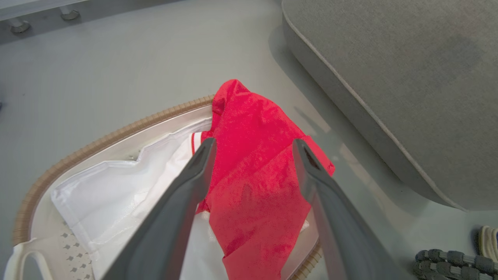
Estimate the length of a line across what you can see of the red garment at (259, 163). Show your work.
Real size ≈ 18.1 cm
Endpoints: (219, 244), (284, 113)
Size in pixels = √((284 − 219)² + (244 − 113)²) = 146 px
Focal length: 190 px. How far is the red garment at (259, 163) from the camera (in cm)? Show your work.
Distance from the camera = focal length × real size ÷ size in pixels = 190 × 18.1 ÷ 146 = 23.6 cm
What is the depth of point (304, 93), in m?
0.49
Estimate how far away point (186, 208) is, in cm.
7.0
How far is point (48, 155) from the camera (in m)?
0.31
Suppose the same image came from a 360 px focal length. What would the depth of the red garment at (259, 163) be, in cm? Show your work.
Distance from the camera = focal length × real size ÷ size in pixels = 360 × 18.1 ÷ 146 = 44.6 cm
